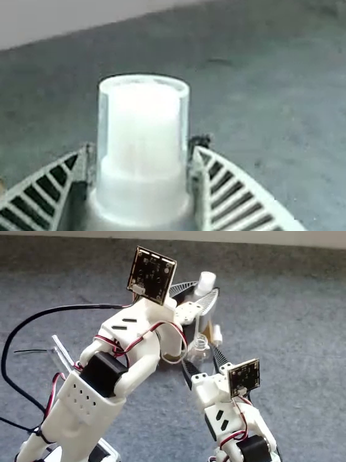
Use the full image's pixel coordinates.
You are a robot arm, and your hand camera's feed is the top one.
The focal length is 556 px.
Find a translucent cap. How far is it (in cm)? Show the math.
Location: (144, 137)
Endpoints: (140, 225), (142, 74)
Size in the image = sqrt((142 - 140)^2 + (225 - 74)^2) = 151 px
Real size: about 3.4 cm
Depth = focal length * real size / size in the image = 556 * 3.4 / 151 = 12.5 cm
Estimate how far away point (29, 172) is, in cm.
43.0
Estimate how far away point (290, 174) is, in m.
0.465
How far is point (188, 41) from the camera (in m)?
0.590
